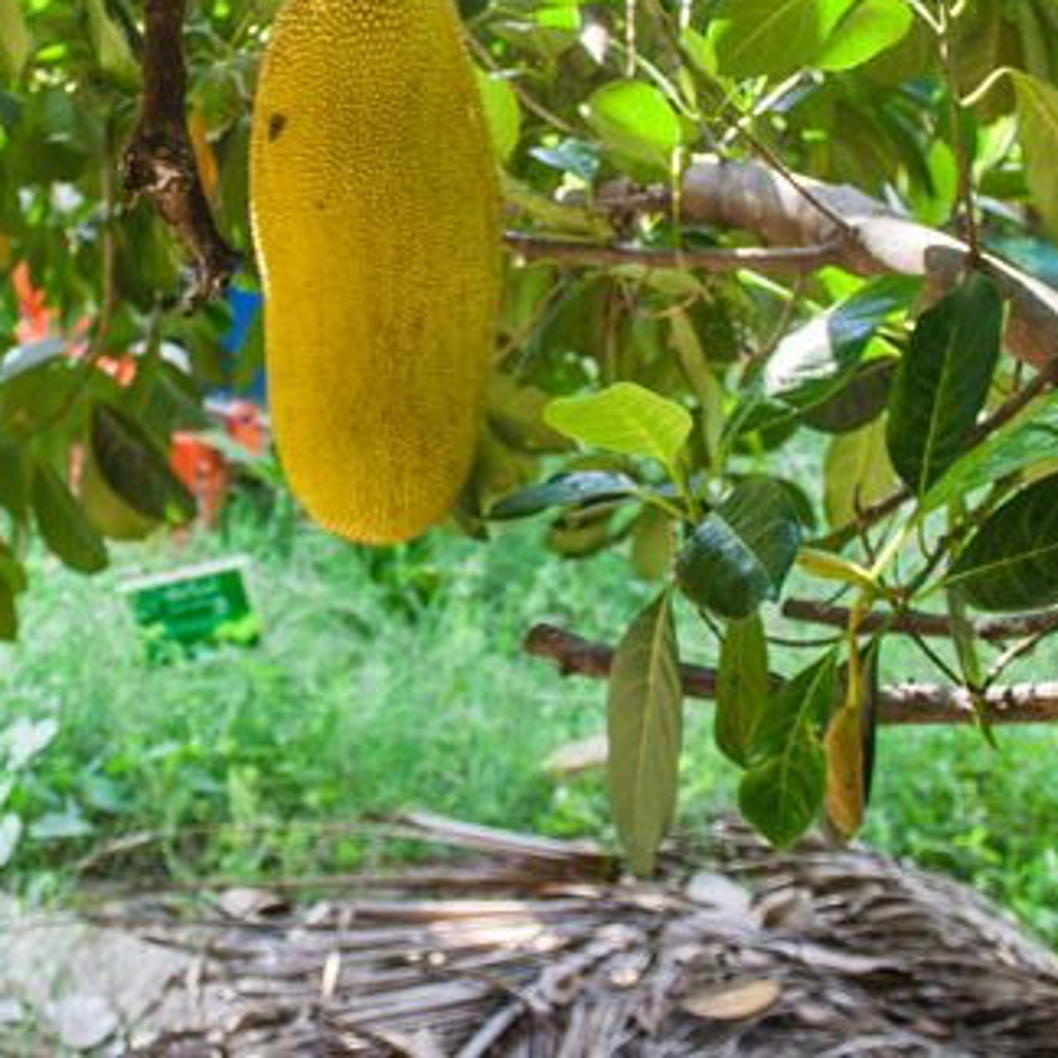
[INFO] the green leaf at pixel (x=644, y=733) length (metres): 0.16
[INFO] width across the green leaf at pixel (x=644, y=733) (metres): 0.04
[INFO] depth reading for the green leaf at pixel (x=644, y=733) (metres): 1.62
